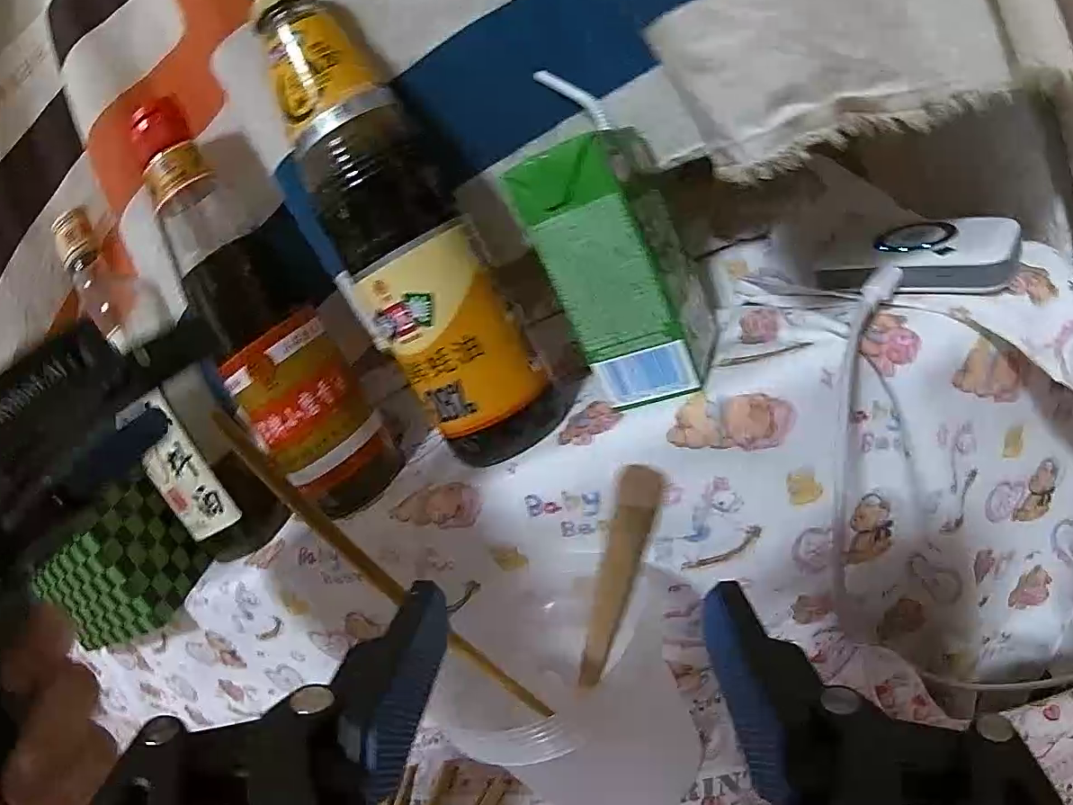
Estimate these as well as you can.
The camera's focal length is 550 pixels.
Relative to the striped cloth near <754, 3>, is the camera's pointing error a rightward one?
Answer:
no
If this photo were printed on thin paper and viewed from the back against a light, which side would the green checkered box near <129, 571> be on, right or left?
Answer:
right
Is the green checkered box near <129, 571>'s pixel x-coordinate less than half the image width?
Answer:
yes
